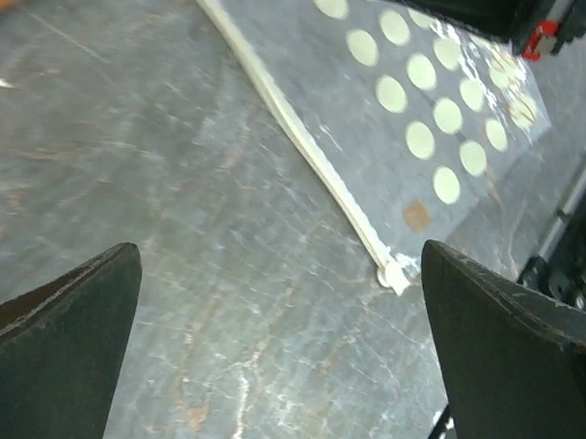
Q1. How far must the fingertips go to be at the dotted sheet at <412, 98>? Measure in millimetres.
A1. 274

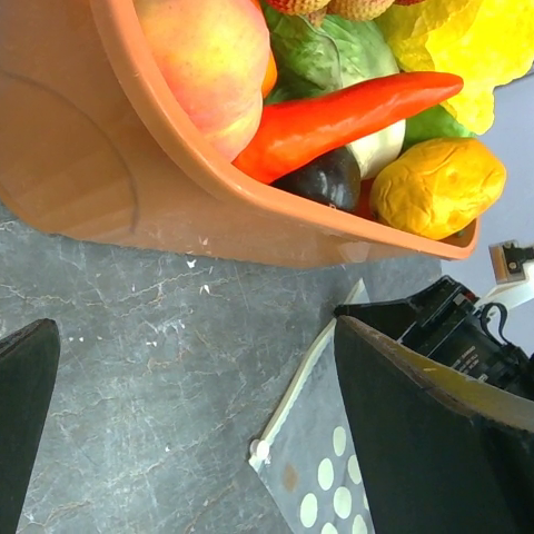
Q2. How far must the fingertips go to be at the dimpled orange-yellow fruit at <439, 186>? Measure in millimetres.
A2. 218

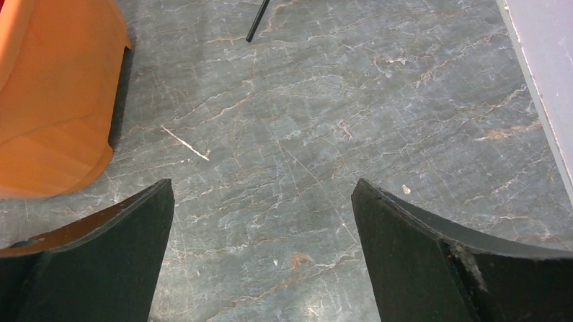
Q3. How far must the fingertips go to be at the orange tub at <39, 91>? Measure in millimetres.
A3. 176

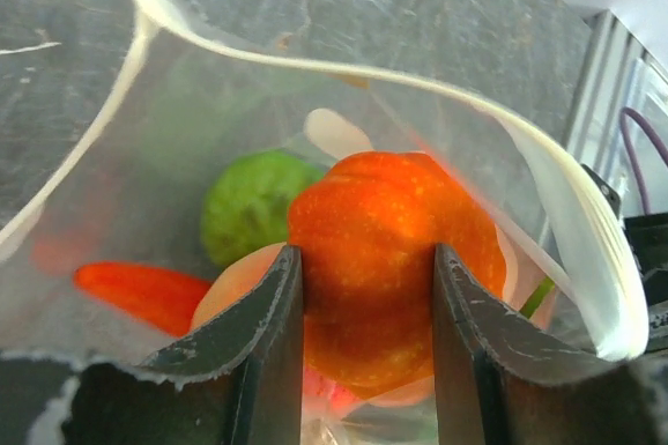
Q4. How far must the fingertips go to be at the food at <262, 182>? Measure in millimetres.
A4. 114

